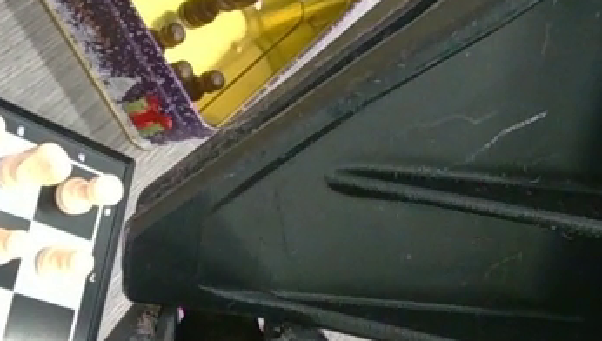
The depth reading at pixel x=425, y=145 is eleven centimetres.
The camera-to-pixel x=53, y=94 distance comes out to thirty-five centimetres.
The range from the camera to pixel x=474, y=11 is ten centimetres.
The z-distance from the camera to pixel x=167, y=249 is eleven centimetres.
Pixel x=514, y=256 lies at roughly eleven centimetres from the camera.
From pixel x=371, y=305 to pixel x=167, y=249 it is three centimetres.
